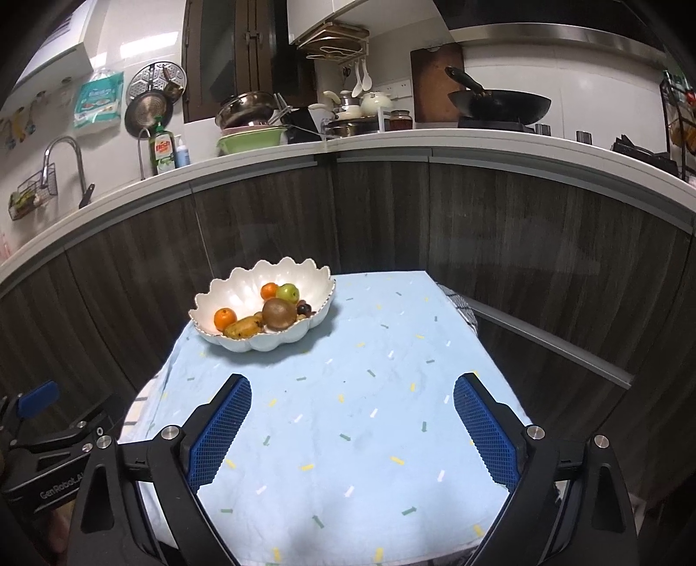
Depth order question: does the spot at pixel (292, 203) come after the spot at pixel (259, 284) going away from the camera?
yes
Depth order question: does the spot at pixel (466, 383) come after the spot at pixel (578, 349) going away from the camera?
no
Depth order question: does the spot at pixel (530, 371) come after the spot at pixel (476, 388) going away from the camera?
yes
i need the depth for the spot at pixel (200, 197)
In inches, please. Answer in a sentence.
Along the camera's viewing axis, the spot at pixel (200, 197) is 22.9 inches out.
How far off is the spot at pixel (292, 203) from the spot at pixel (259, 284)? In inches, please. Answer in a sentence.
The vector from the spot at pixel (259, 284) to the spot at pixel (292, 203) has a length of 12.6 inches.
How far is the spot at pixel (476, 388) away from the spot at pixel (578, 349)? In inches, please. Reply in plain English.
Straight-line distance, the spot at pixel (476, 388) to the spot at pixel (578, 349): 20.9 inches.
